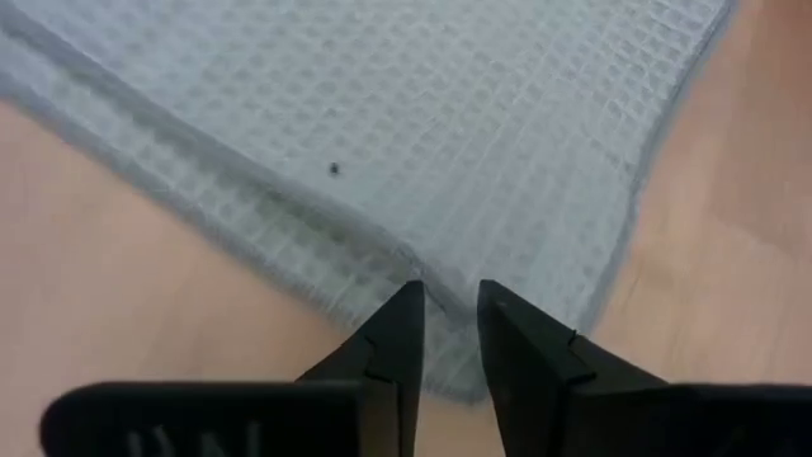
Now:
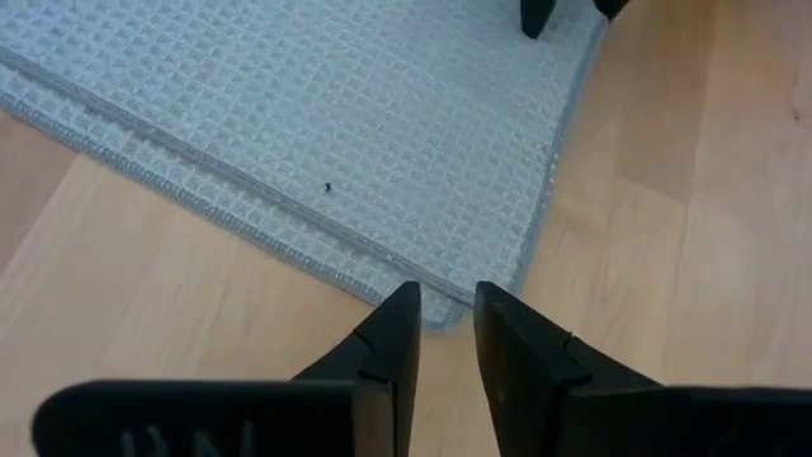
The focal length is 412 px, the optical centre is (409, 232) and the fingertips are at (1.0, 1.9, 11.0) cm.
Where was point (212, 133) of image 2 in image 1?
[183, 87]
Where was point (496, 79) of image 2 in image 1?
[573, 68]
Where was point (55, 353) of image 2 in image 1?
out of view
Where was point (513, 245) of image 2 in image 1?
[581, 289]
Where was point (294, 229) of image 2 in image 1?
[280, 234]
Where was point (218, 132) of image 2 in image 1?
[192, 87]
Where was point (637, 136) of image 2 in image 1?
[742, 165]
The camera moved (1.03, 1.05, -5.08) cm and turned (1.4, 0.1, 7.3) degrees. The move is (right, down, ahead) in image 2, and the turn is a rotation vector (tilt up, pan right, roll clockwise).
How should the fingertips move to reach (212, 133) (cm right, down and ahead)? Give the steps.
Same point in image 1: (183, 87)
Lens distortion: small
Corrected for the turn = (183, 87) rotated by (-1.4, -0.1, -7.3) degrees = (168, 128)
Shift in x = 168 - 212 = -44 px
Pixels from centre = 168 - 409 = -241 px
Depth = (focal length · move right - pixels from centre · move ahead) / shift = (412 · 1.03 - (-241) · (-5.08)) / (-44) = (424.36 - 1224.28) / (-44) = -799.92 / (-44) = 18.2 cm
Right of the camera = (x - centre x) · depth / focal length = (212 - 409) · 18.2 / 412 = -8.7 cm
Down from the camera = (y - centre y) · depth / focal length = (133 - 232) · 18.2 / 412 = -4.4 cm
From the fingertips = (right, down, depth) - fingertips = (-8.7, -4.4, 18.2) - (1.0, 1.9, 11.0) = (-9.7, -6.3, 7.2) cm
Would closing now pinch that exact spot? no
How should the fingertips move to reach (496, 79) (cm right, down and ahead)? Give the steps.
Same point in image 1: (573, 68)
Lens distortion: small
Corrected for the turn = (573, 68) rotated by (-1.4, -0.1, -7.3) degrees = (549, 60)
Shift in x = 549 - 496 = 53 px
Pixels from centre = 549 - 409 = 140 px
Depth = (focal length · move right - pixels from centre · move ahead) / shift = (412 · 1.03 - 140 · (-5.08)) / 53 = (424.36 - (-711.2)) / 53 = 1135.56 / 53 = 21.4 cm
Right of the camera = (x - centre x) · depth / focal length = (496 - 409) · 21.4 / 412 = 4.5 cm
Down from the camera = (y - centre y) · depth / focal length = (79 - 232) · 21.4 / 412 = -7.9 cm
From the fingertips = (right, down, depth) - fingertips = (4.5, -7.9, 21.4) - (1.0, 1.9, 11.0) = (3.5, -9.8, 10.4) cm
Would closing now pinch that exact spot? no
